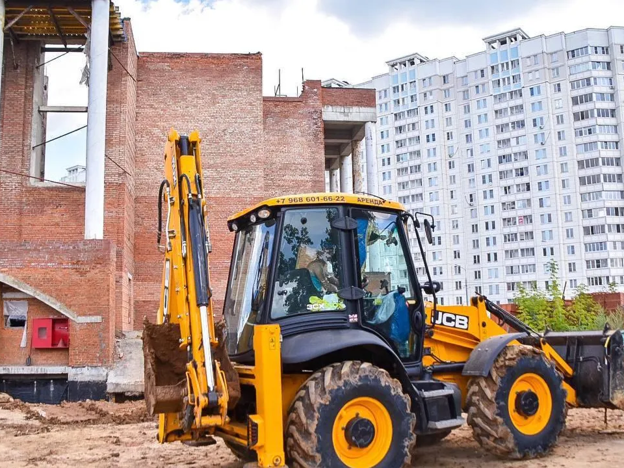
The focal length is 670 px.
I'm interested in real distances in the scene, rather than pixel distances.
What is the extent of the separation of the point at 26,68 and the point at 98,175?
5478 millimetres

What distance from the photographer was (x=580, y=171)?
69.0 metres

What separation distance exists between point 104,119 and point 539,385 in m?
16.0

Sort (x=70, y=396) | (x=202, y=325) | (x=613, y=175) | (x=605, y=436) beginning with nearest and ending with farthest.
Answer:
1. (x=202, y=325)
2. (x=605, y=436)
3. (x=70, y=396)
4. (x=613, y=175)

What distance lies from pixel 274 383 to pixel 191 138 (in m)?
2.29

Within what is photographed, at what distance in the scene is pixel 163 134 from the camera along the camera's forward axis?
2387 cm

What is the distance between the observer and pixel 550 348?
312 inches

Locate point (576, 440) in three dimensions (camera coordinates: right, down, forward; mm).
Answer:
(3081, 2408, 7955)

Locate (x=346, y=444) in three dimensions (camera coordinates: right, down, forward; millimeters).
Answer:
(284, 1730, 5544)

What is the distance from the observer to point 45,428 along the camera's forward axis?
11.3 metres

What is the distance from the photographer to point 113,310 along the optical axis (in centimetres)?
1710

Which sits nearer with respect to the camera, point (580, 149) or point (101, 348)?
point (101, 348)

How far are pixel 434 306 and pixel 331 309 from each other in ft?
4.53

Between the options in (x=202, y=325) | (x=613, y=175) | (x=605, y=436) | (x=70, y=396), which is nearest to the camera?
(x=202, y=325)

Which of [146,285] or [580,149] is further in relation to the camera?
[580,149]

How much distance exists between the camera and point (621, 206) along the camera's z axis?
68.5 m

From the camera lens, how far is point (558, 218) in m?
69.5

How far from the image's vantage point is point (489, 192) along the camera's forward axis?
74387mm

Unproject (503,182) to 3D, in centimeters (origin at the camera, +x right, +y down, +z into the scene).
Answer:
(2067, -559, 7348)

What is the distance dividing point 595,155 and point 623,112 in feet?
17.8

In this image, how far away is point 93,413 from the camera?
13.5 meters

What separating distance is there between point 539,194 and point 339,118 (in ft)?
161

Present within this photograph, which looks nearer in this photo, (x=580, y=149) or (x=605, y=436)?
(x=605, y=436)
